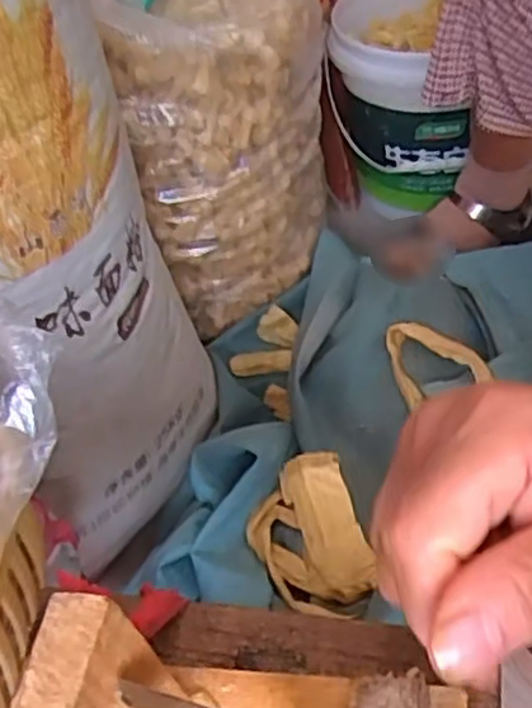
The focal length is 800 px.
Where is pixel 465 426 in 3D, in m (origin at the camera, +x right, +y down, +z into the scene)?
(0.053, 0.019, 0.212)

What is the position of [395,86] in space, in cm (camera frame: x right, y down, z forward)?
(15.3, -31.6, 91.7)

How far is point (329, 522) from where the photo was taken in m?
0.469

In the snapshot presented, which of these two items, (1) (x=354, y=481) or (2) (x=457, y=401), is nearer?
(2) (x=457, y=401)

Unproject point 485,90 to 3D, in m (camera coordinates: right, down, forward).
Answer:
(0.225, -0.269, 0.789)

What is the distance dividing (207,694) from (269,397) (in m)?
0.567

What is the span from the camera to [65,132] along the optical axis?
53.1cm

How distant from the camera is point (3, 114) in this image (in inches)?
19.40

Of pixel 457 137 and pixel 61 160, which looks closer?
pixel 61 160

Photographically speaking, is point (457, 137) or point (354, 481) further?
point (457, 137)

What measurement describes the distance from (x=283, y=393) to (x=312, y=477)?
1.300 ft

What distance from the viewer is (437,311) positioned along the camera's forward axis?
2.629 ft

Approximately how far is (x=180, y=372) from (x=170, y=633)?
39.9cm

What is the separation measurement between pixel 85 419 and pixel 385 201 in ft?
2.001

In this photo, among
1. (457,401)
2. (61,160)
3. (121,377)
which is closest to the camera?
(457,401)

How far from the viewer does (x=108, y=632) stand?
244 mm

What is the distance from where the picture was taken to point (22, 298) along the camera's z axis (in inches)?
21.61

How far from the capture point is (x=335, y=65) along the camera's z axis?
39.38 inches

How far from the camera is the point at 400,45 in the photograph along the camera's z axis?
38.25 inches

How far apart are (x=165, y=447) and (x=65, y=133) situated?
0.311 metres

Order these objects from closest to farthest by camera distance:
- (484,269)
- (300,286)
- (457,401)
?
1. (457,401)
2. (484,269)
3. (300,286)

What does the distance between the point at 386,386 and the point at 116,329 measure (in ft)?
0.945

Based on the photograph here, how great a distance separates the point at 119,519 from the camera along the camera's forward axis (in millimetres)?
730
